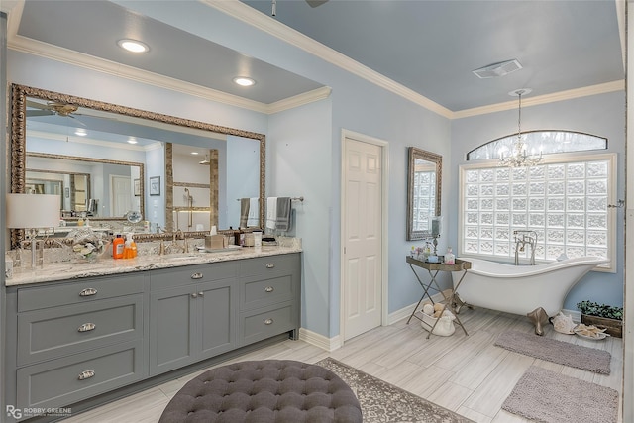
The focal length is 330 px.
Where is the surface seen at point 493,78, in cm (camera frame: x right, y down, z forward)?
(198, -149, 367)

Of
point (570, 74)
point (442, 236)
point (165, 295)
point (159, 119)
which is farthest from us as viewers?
point (442, 236)

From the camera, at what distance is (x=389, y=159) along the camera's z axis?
12.7 ft

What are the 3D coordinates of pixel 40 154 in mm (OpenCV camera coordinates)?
(-2007, -416, 2371)

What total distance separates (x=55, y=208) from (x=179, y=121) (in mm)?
1285

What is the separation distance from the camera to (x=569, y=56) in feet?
10.3

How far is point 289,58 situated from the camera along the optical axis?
9.12 feet

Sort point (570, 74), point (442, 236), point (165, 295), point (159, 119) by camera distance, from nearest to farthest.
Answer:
point (165, 295), point (159, 119), point (570, 74), point (442, 236)

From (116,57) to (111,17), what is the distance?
58cm

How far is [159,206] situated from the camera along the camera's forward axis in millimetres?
3018

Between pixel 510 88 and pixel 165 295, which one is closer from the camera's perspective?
pixel 165 295

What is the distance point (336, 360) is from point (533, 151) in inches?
146

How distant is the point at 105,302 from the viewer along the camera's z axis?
7.11ft

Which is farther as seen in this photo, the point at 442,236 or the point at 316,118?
the point at 442,236

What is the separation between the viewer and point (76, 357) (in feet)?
6.77

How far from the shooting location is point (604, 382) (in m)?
2.59

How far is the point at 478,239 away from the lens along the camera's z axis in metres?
4.86

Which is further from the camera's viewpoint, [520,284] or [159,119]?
[520,284]

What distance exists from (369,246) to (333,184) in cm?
94

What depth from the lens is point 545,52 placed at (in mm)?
3033

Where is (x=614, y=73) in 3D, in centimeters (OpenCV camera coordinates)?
(319, -147, 350)

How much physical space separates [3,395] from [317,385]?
5.69 ft

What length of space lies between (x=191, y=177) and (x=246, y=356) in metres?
1.79
